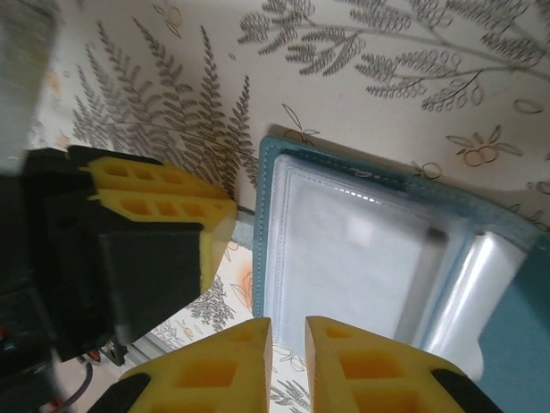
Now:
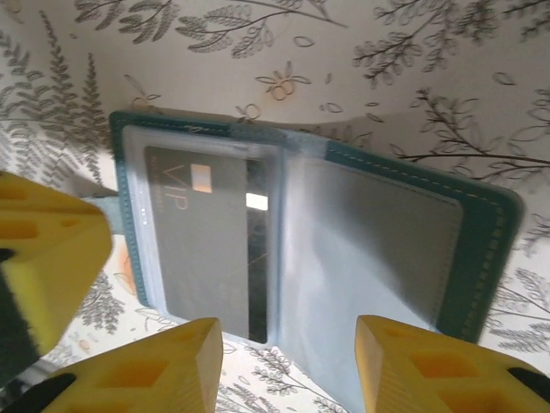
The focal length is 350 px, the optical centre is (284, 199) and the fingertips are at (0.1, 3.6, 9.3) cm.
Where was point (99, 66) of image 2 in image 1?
[255, 91]
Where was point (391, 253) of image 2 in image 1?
out of view
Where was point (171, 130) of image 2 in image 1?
[333, 170]
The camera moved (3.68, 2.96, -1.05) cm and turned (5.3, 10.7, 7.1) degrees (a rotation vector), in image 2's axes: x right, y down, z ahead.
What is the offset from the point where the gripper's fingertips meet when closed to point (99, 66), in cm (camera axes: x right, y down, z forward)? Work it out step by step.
Match in image 1: (255, 91)
Lens distortion: small
Without the rotation = (255, 91) rotated by (-5.3, -10.7, -7.1) degrees = (177, 131)
Disparity in x = 177 − 99 = 78 px
Pixels from centre = 177 − 284 = -107 px
Depth = (focal length × move right − pixels from centre × move ahead) / disparity = (350 × 3.68 − (-107) × (-1.05)) / 78 = (1288 − 112.35) / 78 = 1175.65 / 78 = 15.1 cm
Right of the camera = (x − centre x) × depth / focal length = (99 − 284) × 15.1 / 350 = -8.0 cm
Down from the camera = (y − centre y) × depth / focal length = (66 − 199) × 15.1 / 350 = -5.7 cm
Offset = (right, down, depth) − fingertips = (-8.0, -5.7, 15.1) − (0.1, 3.6, 9.3) = (-8.1, -9.3, 5.8) cm
Between the fingers? no
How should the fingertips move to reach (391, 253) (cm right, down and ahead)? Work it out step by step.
Match in image 1: out of view, so can't triangulate
Depth ≈ 11.7 cm
Right of the camera = (x − centre x) × depth / focal length = (391 − 284) × 11.7 / 350 = 3.6 cm
Down from the camera = (y − centre y) × depth / focal length = (253 − 199) × 11.7 / 350 = 1.8 cm
Offset = (right, down, depth) − fingertips = (3.6, 1.8, 11.7) − (0.1, 3.6, 9.3) = (3.5, -1.8, 2.4) cm
Between the fingers? no
